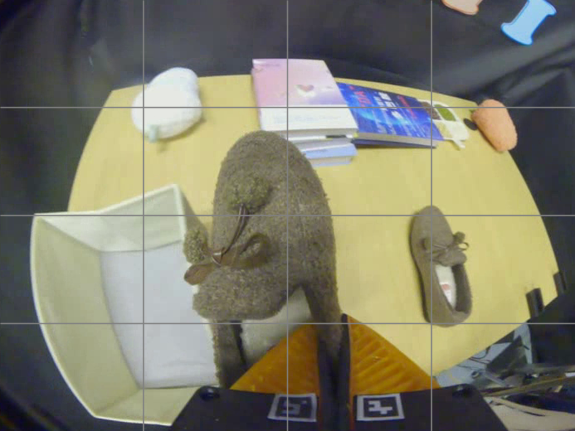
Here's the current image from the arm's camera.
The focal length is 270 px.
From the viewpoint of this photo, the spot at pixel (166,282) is 368 millimetres away.
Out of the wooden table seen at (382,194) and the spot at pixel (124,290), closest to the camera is the spot at pixel (124,290).
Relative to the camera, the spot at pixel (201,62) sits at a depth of 632 millimetres.
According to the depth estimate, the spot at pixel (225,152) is 479 millimetres from the camera.
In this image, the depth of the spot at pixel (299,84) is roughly 469 millimetres.
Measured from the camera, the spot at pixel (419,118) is 557 millimetres away.
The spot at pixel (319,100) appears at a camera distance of 449 millimetres.
